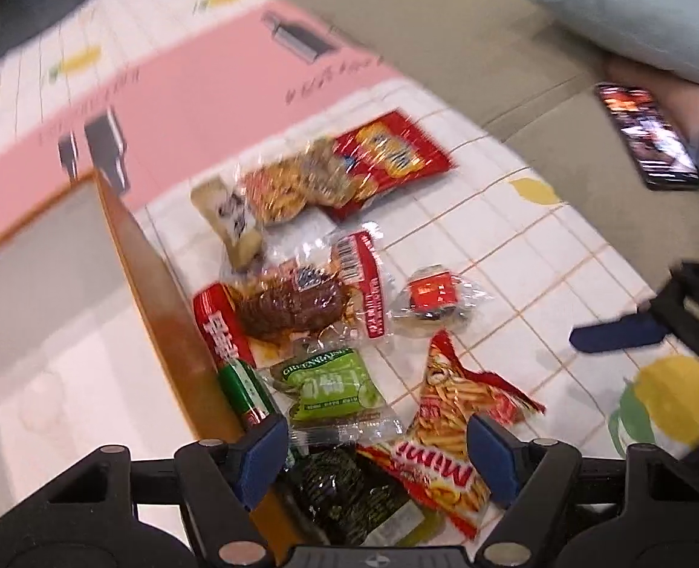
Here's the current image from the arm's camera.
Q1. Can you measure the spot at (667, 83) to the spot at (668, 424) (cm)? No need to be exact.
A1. approx. 39 cm

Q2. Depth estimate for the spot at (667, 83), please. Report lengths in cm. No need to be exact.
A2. approx. 39 cm

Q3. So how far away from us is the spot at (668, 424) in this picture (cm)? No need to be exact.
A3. approx. 25 cm

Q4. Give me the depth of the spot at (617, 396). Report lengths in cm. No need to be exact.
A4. approx. 27 cm

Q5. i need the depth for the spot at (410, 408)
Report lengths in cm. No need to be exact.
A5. approx. 28 cm

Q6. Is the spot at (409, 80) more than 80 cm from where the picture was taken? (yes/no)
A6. no

